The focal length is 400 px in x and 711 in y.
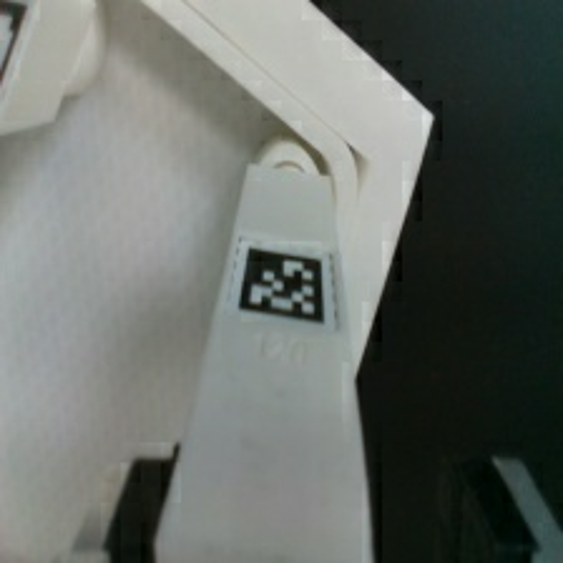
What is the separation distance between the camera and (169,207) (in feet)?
0.62

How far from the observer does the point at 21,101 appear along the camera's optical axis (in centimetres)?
12.5

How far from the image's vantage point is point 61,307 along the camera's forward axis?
0.19m

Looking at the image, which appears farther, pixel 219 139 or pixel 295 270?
pixel 219 139

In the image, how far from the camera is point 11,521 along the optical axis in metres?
0.20

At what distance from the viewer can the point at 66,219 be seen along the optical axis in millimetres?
184

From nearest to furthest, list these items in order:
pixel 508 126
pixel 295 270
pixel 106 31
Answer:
pixel 295 270 → pixel 106 31 → pixel 508 126

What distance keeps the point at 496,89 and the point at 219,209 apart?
139 mm

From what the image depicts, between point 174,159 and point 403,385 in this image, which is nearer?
point 174,159

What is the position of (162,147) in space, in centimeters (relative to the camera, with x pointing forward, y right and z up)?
(18.4, -5.7, 3.4)

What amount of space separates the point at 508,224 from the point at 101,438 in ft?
0.71

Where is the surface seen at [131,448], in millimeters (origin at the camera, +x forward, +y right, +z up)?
(205, -79, -50)

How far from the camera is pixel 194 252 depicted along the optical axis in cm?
19.2

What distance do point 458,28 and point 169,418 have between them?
0.18m

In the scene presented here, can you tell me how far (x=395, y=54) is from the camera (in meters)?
0.19

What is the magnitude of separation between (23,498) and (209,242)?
0.402ft

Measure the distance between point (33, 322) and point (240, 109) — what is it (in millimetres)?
114

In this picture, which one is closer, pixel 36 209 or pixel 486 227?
pixel 36 209

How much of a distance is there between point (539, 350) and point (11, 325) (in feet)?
0.89

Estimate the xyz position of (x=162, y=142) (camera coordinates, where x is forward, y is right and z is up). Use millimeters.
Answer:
(184, -57, 35)

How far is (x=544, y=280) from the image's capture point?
211mm

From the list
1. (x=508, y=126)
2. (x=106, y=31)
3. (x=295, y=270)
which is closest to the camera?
(x=295, y=270)

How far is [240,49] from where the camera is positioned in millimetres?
156
